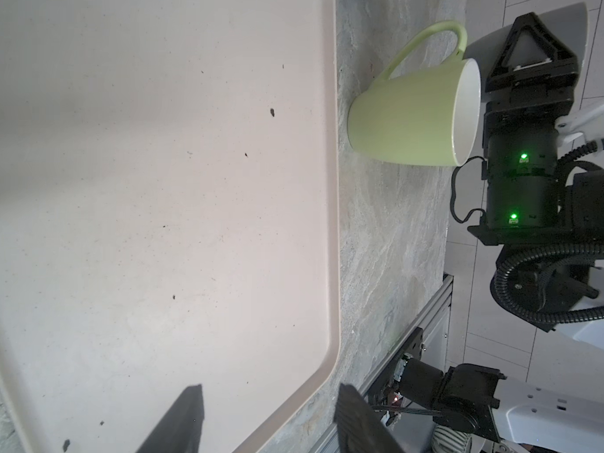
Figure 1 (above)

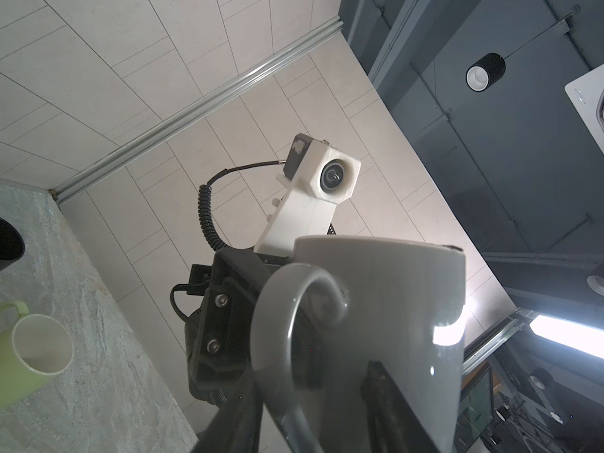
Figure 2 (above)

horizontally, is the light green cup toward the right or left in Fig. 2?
left
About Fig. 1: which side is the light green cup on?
right
